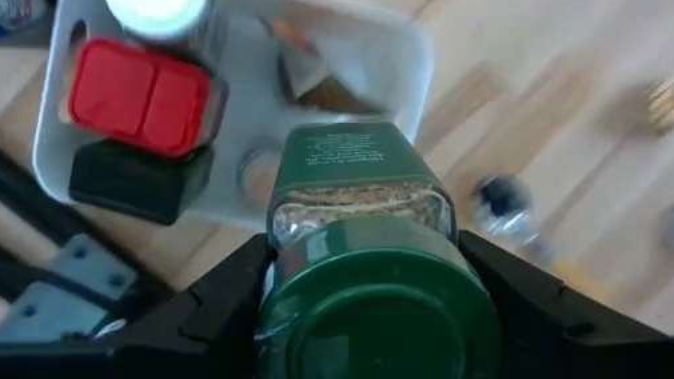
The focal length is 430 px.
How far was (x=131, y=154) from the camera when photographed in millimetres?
223

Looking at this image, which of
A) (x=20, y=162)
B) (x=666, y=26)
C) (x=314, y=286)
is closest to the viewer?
(x=314, y=286)

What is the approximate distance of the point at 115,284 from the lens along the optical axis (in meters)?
0.291

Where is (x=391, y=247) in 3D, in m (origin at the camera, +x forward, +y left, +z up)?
(0.075, -0.009, -0.010)

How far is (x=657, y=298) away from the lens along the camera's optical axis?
0.377 meters

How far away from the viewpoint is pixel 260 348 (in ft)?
0.249

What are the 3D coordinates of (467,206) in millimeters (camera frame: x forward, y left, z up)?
(340, -101, -13)

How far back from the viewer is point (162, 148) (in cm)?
22.1

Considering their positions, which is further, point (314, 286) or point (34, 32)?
point (34, 32)

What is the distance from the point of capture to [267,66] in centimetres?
30.2

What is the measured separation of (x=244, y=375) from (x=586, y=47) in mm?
351

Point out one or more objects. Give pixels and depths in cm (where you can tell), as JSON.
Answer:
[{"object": "white bin", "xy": [413, 48]}, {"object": "red box", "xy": [136, 91], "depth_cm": 21.3}, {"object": "glass spice jar", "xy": [350, 171]}, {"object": "green cap", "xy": [370, 323], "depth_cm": 7.6}]

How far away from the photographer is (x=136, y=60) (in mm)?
210

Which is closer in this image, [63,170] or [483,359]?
[483,359]

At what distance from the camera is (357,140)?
0.447 ft

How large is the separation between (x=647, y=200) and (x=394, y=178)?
1.138ft

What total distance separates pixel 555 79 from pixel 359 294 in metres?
0.320

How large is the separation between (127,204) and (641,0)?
0.386 metres
